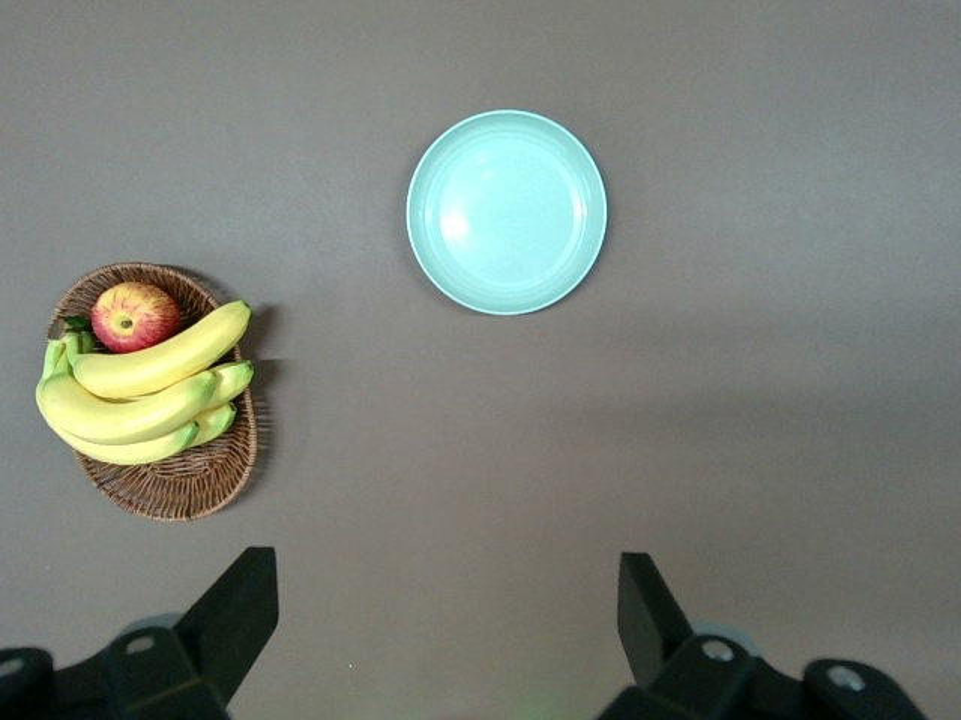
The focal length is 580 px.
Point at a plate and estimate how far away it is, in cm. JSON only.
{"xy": [505, 198], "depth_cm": 59.3}
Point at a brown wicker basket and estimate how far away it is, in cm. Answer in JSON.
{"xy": [188, 486], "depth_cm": 64.8}
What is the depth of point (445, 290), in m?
0.594
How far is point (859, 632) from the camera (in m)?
0.671
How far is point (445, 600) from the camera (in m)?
0.677
